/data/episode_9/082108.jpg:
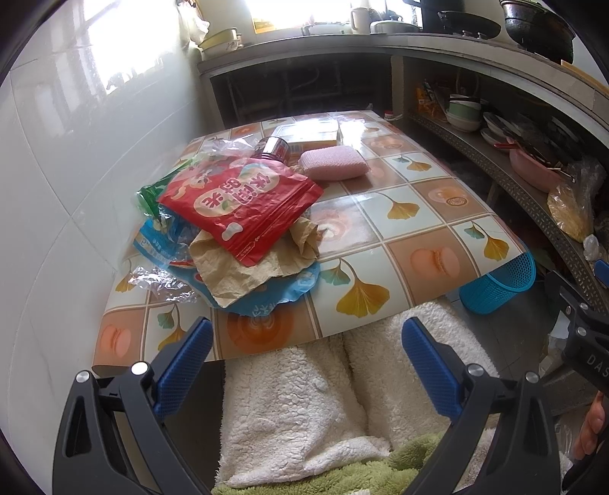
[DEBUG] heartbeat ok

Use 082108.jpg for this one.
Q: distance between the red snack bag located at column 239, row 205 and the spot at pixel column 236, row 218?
roughly 0.7 in

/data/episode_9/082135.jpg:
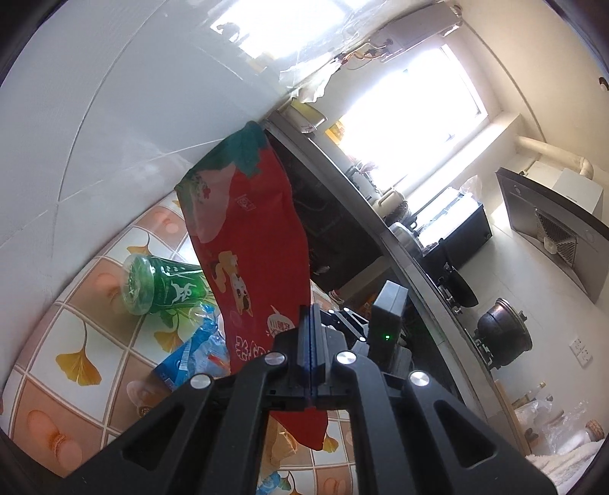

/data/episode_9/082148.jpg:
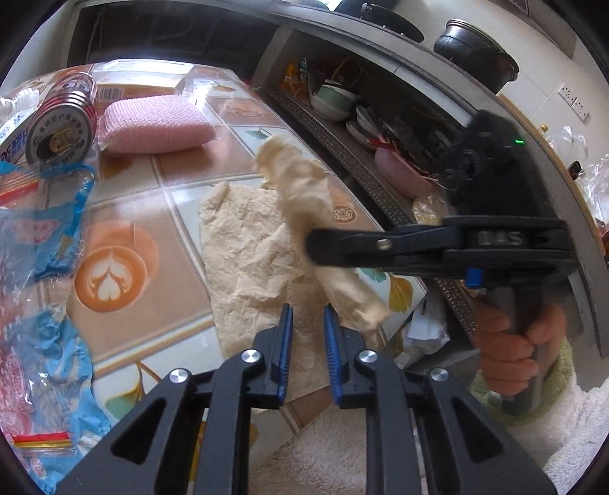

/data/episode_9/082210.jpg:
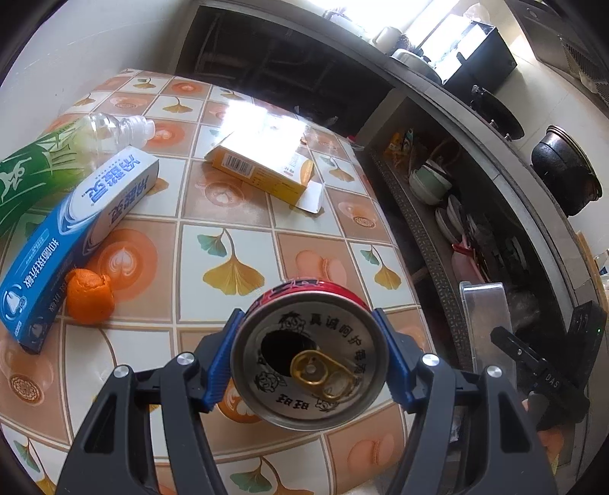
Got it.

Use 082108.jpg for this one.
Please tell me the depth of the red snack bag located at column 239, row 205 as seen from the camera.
roughly 9.2 in

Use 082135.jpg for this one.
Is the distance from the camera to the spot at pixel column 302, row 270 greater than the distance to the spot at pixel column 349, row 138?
no

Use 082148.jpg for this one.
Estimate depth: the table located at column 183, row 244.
roughly 4.9 in

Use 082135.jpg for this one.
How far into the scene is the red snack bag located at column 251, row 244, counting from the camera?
roughly 5.3 in

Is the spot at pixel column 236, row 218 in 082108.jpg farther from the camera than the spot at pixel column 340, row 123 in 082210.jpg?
no

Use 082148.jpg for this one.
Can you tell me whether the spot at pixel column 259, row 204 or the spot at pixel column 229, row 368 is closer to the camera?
the spot at pixel column 229, row 368

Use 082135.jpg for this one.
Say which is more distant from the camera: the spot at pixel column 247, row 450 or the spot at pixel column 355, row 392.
the spot at pixel column 355, row 392

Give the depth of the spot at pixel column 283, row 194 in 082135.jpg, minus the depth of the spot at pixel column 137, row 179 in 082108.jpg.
-11.7 in

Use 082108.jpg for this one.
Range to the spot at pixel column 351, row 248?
roughly 9.9 in

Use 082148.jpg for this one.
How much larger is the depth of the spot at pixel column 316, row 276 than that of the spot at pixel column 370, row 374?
roughly 2.4 in

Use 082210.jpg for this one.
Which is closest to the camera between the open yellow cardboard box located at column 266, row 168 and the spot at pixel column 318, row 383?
the spot at pixel column 318, row 383

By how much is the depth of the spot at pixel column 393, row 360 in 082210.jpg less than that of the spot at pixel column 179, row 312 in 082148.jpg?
0.9 in

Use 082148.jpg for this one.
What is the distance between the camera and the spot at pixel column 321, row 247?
roughly 4.6 in

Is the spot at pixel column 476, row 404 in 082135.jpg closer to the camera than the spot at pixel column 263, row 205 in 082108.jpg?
no

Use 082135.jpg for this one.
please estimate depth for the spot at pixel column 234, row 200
roughly 5.2 in

